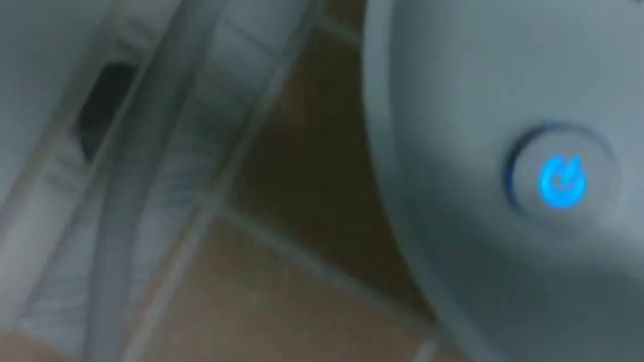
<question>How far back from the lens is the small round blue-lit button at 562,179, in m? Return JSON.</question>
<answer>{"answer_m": 0.148}</answer>
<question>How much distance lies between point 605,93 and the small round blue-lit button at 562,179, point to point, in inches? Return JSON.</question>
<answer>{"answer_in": 0.6}</answer>
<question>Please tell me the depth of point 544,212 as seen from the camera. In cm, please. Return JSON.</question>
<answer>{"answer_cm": 14.9}</answer>
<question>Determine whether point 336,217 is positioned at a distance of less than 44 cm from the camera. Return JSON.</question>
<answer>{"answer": true}</answer>
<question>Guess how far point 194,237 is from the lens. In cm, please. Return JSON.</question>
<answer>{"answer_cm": 19.2}</answer>
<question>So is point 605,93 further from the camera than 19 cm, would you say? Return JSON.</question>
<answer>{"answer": false}</answer>
